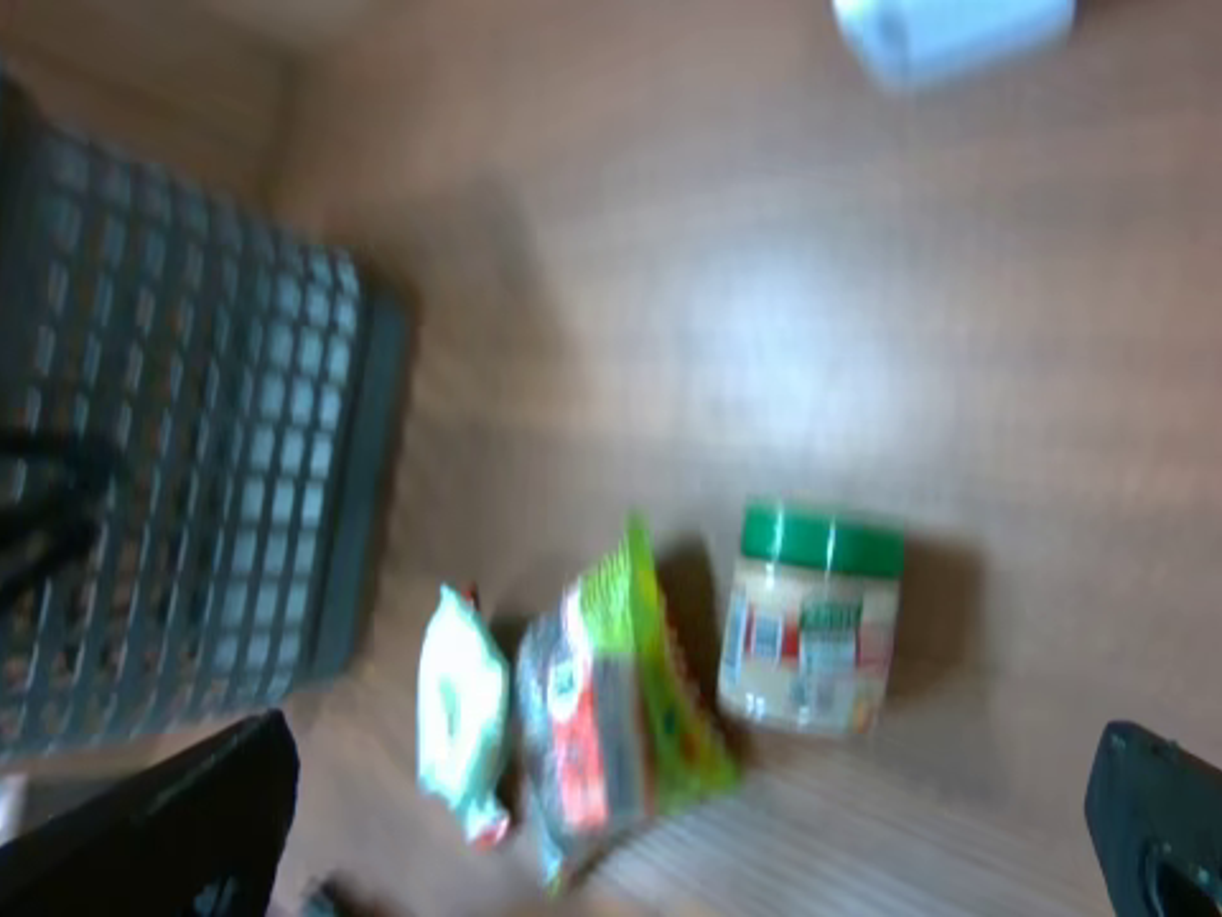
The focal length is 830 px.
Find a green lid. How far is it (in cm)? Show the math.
Pixel: (793, 536)
Edges: (745, 527), (903, 553)
Span in pixels = √((903 − 745)² + (553 − 527)²) = 160 px
Actual span ≈ 6.1 cm
Depth = focal length × actual span ÷ span in pixels = 830 × 6.1 ÷ 160 = 31.6 cm
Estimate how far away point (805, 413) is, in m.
0.394
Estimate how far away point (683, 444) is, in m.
0.440
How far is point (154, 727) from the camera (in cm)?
51.9
